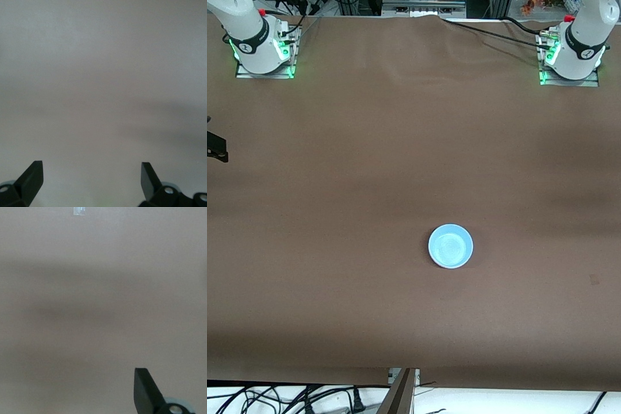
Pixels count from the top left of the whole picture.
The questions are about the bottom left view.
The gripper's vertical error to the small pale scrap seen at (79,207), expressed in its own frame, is seventeen centimetres up.
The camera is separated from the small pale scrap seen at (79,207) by fifty-one centimetres.
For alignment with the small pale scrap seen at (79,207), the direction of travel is right.
